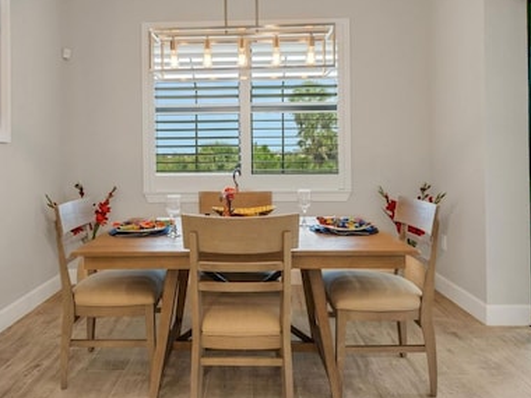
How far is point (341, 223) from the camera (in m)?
2.551
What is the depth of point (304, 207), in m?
2.633
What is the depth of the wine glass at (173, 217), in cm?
245.1
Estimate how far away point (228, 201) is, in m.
2.453
